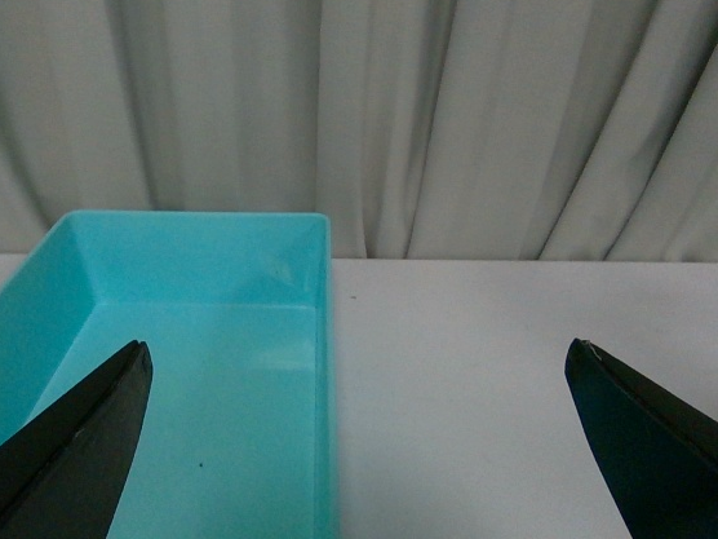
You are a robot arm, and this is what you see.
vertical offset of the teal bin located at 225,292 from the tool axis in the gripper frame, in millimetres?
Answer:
Move 226 millimetres down.
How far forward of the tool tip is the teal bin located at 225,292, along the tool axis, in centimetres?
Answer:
Roughly 32.6 centimetres ahead of the tips.
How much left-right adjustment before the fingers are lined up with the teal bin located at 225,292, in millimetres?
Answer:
Around 84 millimetres to the left.
